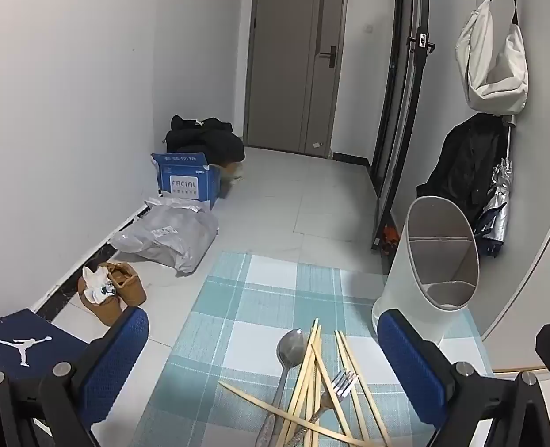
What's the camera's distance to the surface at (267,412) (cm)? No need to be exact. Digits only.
23
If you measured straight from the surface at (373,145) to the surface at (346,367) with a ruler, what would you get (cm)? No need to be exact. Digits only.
246
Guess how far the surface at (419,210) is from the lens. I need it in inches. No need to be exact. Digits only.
11
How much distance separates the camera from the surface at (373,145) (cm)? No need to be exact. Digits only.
241
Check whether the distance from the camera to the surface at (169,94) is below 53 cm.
no
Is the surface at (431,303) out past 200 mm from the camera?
yes
